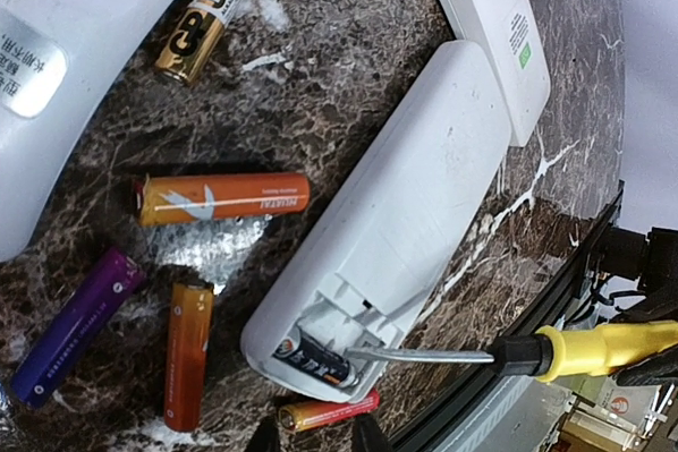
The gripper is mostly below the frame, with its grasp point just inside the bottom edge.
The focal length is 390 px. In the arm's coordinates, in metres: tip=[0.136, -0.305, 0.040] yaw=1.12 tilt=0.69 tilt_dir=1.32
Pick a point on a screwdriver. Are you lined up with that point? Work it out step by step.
Screwdriver: at (549, 354)
Going straight down, the gripper lands at: (257, 376)
Error right in the image ≈ 0.064 m
Error up in the image ≈ 0.010 m
Image right, in the arm's axes = (cos(yaw), sin(yaw)) = (cos(1.12), sin(1.12)) = (0.436, 0.900)
Image up, in the arm's axes = (-sin(yaw), cos(yaw)) = (-0.900, 0.436)
Move = error right × image right + error up × image up = 0.064 × (0.436, 0.900) + 0.010 × (-0.900, 0.436) = (0.019, 0.062) m
New position = tip + move = (0.136, -0.305) + (0.019, 0.062) = (0.155, -0.243) m
Length of the move = √(0.019² + 0.062²) = 0.065 m
Lined up (within 0.02 m)? 0.065 ≥ 0.02, so no
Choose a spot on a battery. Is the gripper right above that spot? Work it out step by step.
Battery: at (112, 280)
Going straight down, the gripper lands at: (257, 376)
Error right in the image ≈ -0.037 m
Error up in the image ≈ 0.048 m
Image right, in the arm's axes = (cos(yaw), sin(yaw)) = (cos(1.12), sin(1.12)) = (0.436, 0.900)
Image up, in the arm's axes = (-sin(yaw), cos(yaw)) = (-0.900, 0.436)
Move = error right × image right + error up × image up = -0.037 × (0.436, 0.900) + 0.048 × (-0.900, 0.436) = (-0.059, -0.012) m
New position = tip + move = (0.136, -0.305) + (-0.059, -0.012) = (0.077, -0.317) m
Length of the move = √((-0.059)² + (-0.012)²) = 0.060 m
Lined up (within 0.02 m)? 0.060 ≥ 0.02, so no
